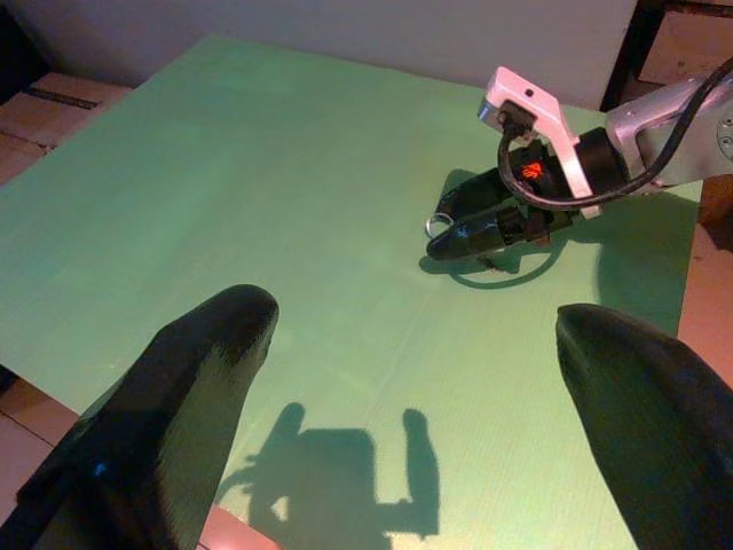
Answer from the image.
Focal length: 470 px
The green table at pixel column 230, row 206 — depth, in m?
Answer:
0.425 meters
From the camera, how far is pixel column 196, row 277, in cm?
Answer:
38.1 centimeters
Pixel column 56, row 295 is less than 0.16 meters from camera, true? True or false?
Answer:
false
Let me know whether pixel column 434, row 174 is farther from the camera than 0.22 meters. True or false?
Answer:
true
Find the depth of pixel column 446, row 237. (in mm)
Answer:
338 millimeters
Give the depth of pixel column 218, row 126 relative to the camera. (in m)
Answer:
0.495 meters
